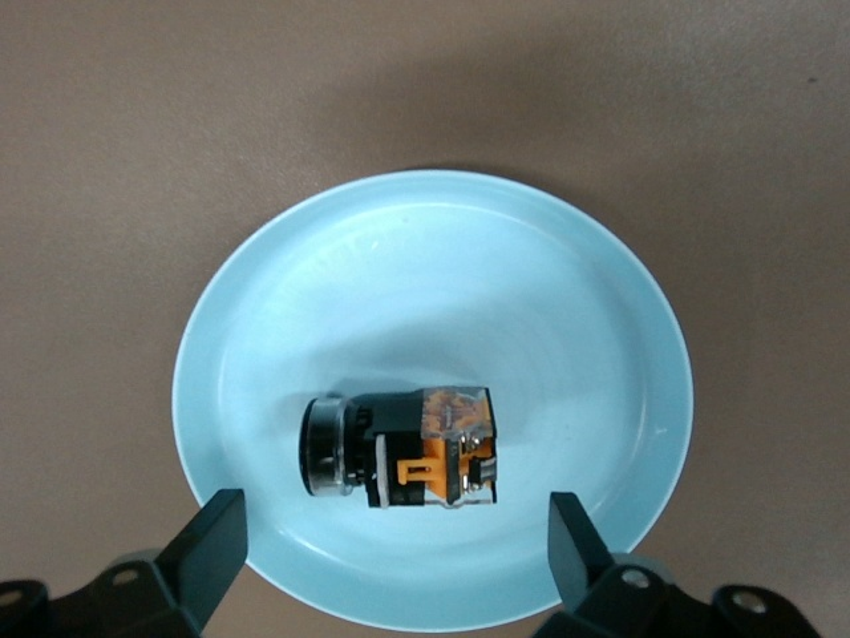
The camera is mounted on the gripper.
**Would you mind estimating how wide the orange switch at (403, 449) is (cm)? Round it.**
Close to 4 cm.

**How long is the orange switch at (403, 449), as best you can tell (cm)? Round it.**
It's about 7 cm long.

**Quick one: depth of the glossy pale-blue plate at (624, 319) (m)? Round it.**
Depth: 0.18 m.

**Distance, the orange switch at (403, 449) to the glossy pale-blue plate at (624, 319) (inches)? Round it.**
Just about 4 in.

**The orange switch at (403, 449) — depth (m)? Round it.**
It's 0.17 m away.

